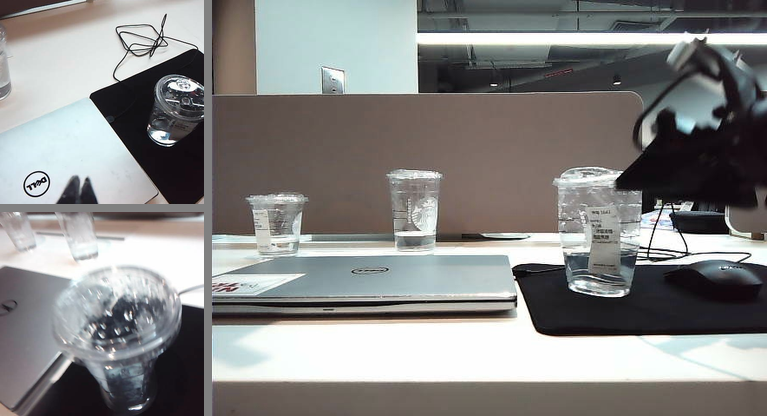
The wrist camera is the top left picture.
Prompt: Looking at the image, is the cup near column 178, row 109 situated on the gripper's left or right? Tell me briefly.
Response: With the gripper as reference, the cup near column 178, row 109 sits to the right.

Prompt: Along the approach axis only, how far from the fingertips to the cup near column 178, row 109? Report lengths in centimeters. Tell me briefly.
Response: The axial distance from the jaws to the cup near column 178, row 109 is 25.3 centimeters.

